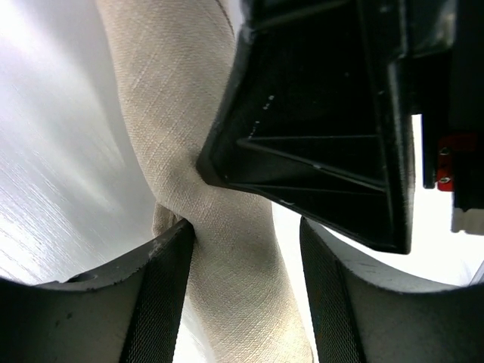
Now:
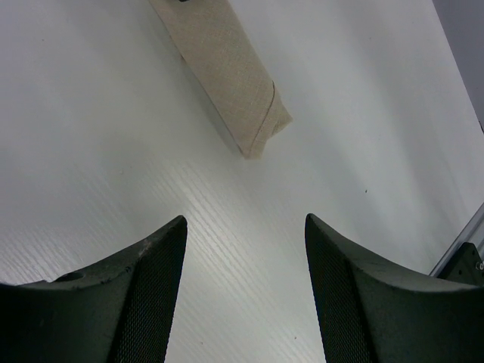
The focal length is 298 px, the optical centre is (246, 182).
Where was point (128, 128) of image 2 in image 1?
out of view
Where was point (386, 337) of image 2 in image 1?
on the gripper
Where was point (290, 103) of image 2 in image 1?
hidden
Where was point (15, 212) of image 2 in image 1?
out of view
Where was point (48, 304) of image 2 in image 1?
on the gripper
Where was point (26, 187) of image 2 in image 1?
out of view
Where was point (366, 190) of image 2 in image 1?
hidden
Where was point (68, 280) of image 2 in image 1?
on the gripper
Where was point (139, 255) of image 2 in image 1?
on the gripper
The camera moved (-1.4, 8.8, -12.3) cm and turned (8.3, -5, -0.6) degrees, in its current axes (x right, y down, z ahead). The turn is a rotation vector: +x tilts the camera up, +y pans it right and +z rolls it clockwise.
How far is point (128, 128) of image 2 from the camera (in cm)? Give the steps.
In image 1: out of view, so can't triangulate
Depth ≈ 22.8 cm
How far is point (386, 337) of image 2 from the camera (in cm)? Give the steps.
In image 1: it moves with the camera, so can't triangulate
Depth ≈ 6.3 cm
